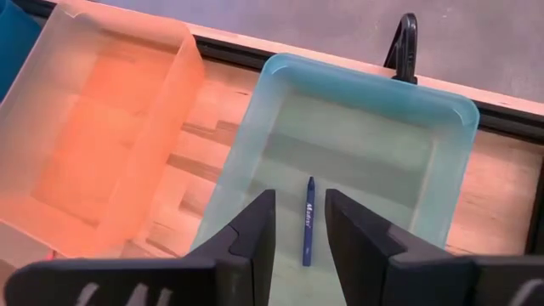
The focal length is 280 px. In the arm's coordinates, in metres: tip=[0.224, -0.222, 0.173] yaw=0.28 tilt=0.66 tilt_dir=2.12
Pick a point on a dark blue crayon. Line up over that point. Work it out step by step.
Dark blue crayon: at (307, 218)
Where the gripper would land: (324, 219)
Gap right in the image ≈ -0.017 m
Gap up in the image ≈ 0.001 m
Image right, in the arm's axes = (cos(yaw), sin(yaw)) = (cos(0.28), sin(0.28)) = (0.961, 0.276)
Image up, in the arm's axes = (-sin(yaw), cos(yaw)) = (-0.276, 0.961)
Move = gap right × image right + gap up × image up = -0.017 × (0.961, 0.276) + 0.001 × (-0.276, 0.961) = (-0.017, -0.004) m
New position = tip + move = (0.224, -0.222) + (-0.017, -0.004) = (0.207, -0.226) m
Distance to move = √((-0.017)² + (-0.004)²) = 0.017 m
Lined up before the move (within 0.02 m)? 0.017 < 0.02, so yes
